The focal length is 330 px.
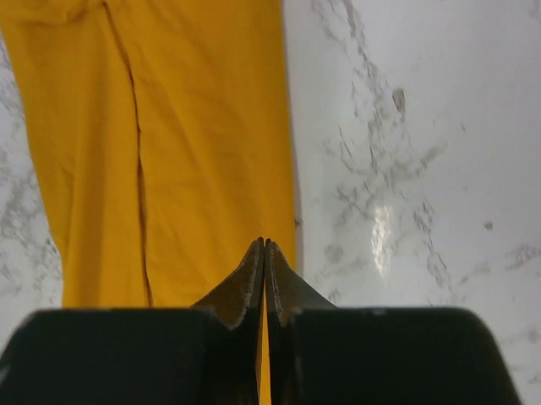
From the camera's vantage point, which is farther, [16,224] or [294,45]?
[16,224]

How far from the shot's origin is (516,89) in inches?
7.47

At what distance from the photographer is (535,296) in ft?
0.668

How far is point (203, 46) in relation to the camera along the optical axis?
0.688 feet

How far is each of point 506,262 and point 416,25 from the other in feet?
0.511

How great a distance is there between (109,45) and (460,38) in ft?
0.725

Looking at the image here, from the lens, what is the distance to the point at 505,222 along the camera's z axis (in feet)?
0.659

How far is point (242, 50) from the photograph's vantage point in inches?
8.14

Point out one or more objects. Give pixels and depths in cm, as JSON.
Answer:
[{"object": "yellow cloth", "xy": [170, 152], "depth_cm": 22.8}]

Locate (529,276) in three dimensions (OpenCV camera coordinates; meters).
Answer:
(0.162, 0.045, 0.203)

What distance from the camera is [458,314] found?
0.034 metres

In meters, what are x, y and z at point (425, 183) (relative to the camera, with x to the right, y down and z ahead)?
(0.098, -0.012, 0.206)

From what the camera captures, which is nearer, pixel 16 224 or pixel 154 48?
pixel 154 48

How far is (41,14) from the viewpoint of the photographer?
0.218 metres

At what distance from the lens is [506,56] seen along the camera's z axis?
188 millimetres

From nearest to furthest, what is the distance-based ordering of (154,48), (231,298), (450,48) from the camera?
(231,298) < (450,48) < (154,48)

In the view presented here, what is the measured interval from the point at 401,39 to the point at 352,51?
3.0 centimetres

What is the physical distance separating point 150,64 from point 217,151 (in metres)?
0.073
